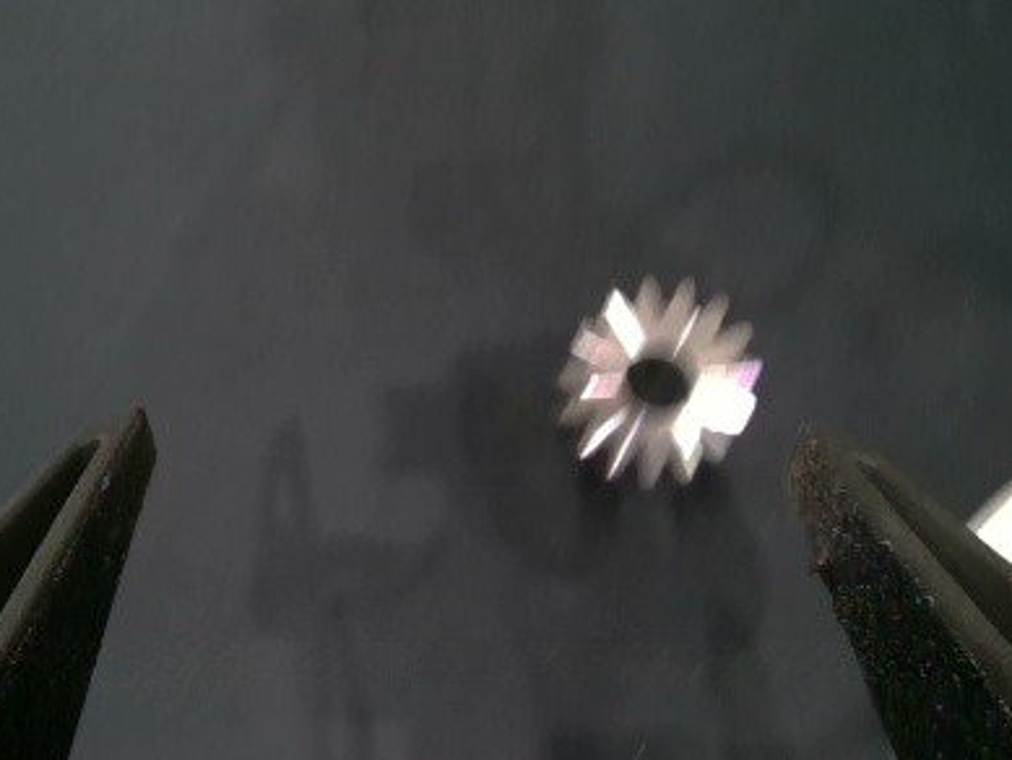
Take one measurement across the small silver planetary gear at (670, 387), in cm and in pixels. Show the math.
Physical span ≈ 4.5 cm
Endpoints: (574, 346), (749, 421)
Span in pixels = √((749 − 574)² + (421 − 346)²) = 190 px
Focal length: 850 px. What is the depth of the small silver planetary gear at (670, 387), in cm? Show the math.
Distance from the camera = focal length × physical span ÷ span in pixels = 850 × 4.5 ÷ 190 = 20.1 cm
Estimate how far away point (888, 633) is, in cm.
9.8
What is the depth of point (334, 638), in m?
0.23
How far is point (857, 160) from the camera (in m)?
0.20
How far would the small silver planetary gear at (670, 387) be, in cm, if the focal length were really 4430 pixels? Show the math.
Distance from the camera = focal length × physical span ÷ span in pixels = 4430 × 4.5 ÷ 190 = 104.9 cm
